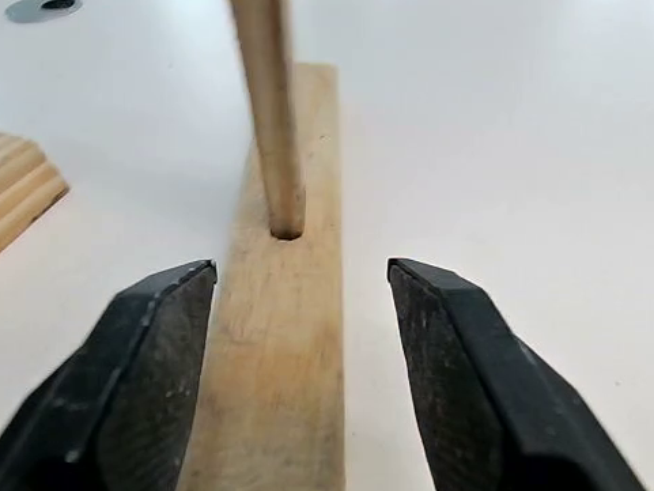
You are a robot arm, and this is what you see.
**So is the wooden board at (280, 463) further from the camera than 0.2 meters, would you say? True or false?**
false

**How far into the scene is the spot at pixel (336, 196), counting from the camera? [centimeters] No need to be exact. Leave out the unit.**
14

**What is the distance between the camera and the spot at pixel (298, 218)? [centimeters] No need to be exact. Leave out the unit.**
12

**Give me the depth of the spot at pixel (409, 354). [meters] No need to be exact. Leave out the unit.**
0.08

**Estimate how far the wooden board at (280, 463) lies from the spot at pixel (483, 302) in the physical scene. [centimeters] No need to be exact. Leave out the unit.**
5

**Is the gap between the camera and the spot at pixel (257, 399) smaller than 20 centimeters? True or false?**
true

